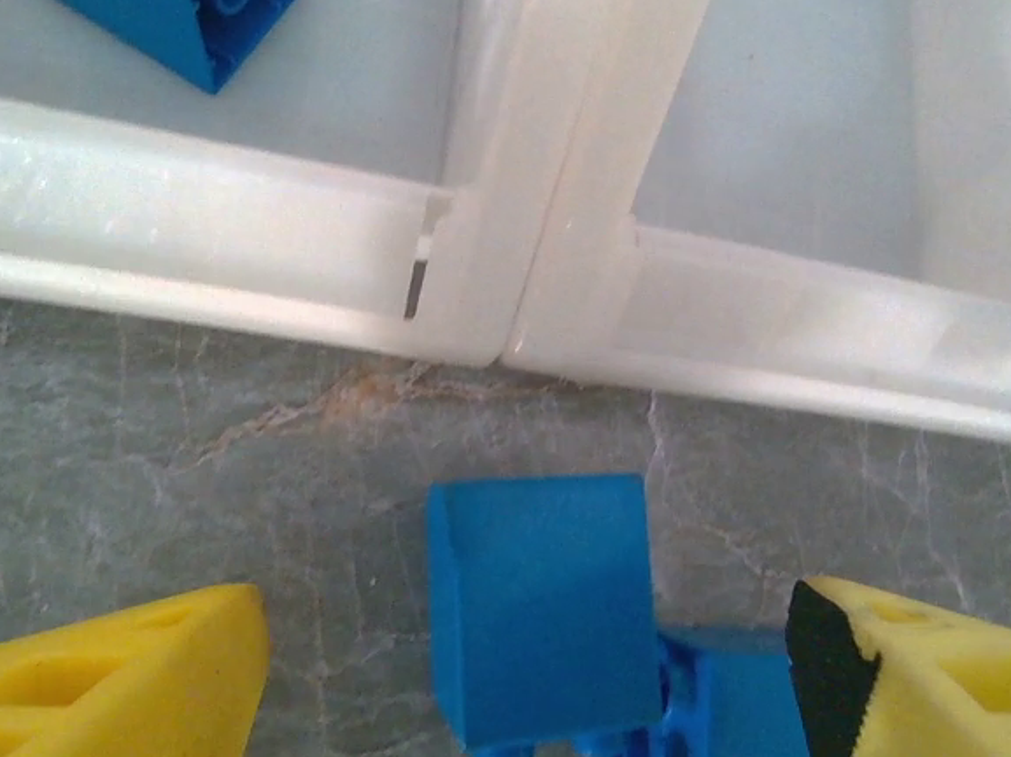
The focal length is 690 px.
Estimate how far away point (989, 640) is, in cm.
7.2
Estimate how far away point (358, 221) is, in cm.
9.6
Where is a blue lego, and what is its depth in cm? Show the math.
Location: (540, 561)
Opposite edges: (531, 478), (551, 740)
Span in pixels = √((551 - 531)² + (740 - 478)²) = 263 px
Actual span ≈ 3.8 cm
Distance = focal length · actual span / span in pixels = 690 · 3.8 / 263 = 10.0 cm
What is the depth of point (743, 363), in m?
0.117
